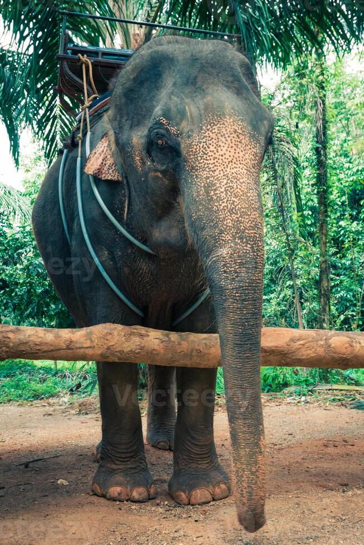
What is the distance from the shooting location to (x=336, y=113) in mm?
12305

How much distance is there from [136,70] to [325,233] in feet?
18.5

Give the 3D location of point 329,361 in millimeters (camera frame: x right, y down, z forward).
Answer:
(761, 460, 3094)

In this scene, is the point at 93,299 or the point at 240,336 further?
the point at 93,299

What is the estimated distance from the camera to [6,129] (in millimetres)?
8523

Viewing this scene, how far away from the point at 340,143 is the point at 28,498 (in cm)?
1006

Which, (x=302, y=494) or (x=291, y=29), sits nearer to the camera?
(x=302, y=494)

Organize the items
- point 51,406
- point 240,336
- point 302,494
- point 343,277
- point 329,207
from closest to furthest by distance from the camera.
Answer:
point 240,336 → point 302,494 → point 51,406 → point 329,207 → point 343,277

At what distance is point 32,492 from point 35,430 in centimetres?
231

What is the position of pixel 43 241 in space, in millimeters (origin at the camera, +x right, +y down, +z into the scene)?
(-956, -217, 4152)

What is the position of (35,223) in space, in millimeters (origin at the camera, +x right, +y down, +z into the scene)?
(-1053, -350, 4312)

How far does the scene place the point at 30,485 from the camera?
3547mm

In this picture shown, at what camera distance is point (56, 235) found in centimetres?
398

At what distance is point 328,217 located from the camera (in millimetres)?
8211

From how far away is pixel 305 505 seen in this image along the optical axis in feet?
10.0

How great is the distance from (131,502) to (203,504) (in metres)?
0.39

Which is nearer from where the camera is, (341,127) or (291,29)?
(291,29)

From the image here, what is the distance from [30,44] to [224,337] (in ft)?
19.3

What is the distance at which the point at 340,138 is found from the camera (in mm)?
12078

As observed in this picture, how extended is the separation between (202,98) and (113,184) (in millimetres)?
807

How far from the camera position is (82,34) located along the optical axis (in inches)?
293

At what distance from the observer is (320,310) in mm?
8008

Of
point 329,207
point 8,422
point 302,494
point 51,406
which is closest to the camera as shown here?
point 302,494
